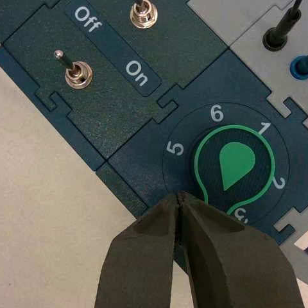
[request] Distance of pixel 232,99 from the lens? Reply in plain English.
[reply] 15.9 cm, roughly.
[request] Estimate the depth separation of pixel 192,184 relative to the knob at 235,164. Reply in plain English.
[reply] Estimated 2.2 cm.
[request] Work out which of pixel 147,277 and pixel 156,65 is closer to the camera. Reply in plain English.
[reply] Pixel 147,277 is in front.
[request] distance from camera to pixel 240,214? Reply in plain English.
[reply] Around 15.6 cm.
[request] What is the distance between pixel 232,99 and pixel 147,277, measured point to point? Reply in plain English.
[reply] 11.9 cm
